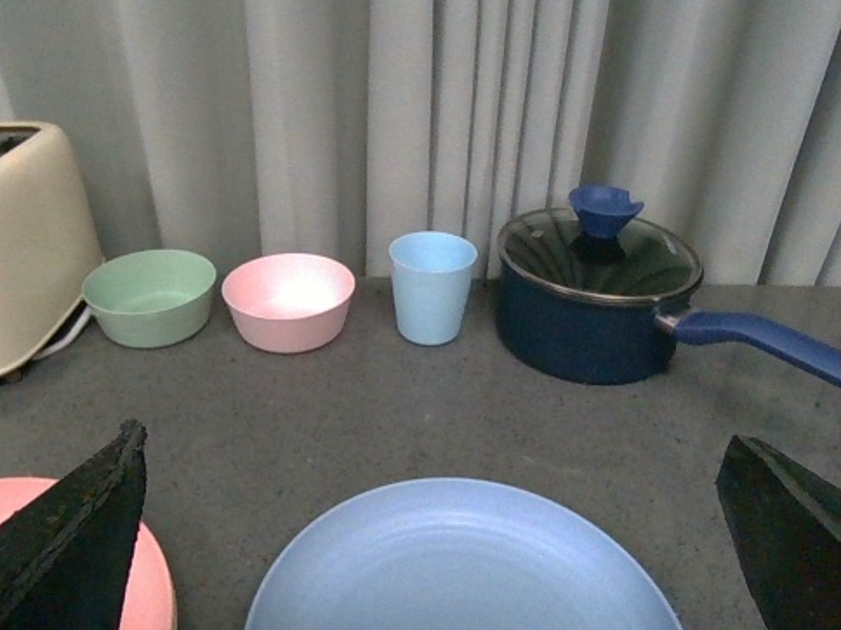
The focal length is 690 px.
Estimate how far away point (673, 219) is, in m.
0.688
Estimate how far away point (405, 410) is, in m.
0.534
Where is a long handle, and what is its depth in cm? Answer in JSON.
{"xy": [692, 325], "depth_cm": 50.8}
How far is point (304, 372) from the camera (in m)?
0.573
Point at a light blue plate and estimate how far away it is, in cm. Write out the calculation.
Location: (433, 594)
Endpoints: (258, 593), (661, 593)
Span in pixels = 661 − 258 = 403 px
True span ≈ 21.2 cm
Distance = focal length × true span / span in pixels = 690 × 21.2 / 403 = 36.3 cm
